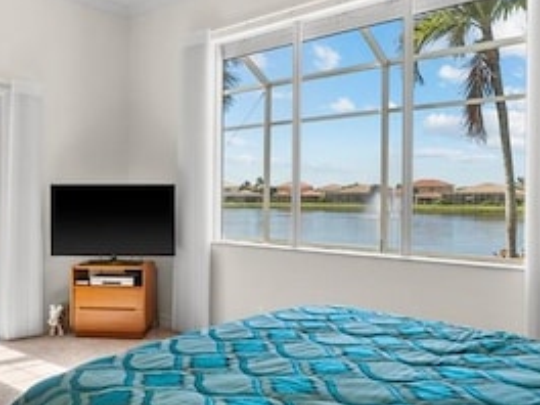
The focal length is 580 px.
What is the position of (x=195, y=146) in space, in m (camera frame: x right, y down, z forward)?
(-0.68, -0.50, 4.99)

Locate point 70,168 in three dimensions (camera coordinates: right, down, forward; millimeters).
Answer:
(-1863, -315, 5152)

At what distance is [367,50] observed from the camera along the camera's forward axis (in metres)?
4.29

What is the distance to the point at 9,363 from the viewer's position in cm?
405

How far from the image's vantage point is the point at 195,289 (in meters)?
4.98

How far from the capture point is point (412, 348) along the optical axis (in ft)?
7.12

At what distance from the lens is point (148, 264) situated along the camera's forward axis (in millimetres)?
5045

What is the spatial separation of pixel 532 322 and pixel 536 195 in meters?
0.69

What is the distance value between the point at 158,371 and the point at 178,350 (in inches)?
9.0

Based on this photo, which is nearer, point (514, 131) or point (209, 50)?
point (514, 131)

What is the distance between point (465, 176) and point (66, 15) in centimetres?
368

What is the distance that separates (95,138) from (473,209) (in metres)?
3.39

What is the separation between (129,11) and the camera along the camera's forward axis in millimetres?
5561

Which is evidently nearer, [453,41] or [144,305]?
[453,41]

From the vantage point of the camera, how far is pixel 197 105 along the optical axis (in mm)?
4978

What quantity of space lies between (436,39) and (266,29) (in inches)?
54.3

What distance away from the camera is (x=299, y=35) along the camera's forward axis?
15.1 feet

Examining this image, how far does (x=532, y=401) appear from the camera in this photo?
5.40 ft

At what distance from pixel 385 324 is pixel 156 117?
3555 mm

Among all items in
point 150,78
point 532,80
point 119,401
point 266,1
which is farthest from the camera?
point 150,78

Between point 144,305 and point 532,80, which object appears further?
point 144,305

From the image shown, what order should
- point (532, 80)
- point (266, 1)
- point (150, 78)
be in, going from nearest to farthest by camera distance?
point (532, 80)
point (266, 1)
point (150, 78)

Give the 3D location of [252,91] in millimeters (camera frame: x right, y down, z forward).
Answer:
(-175, -963, 4963)
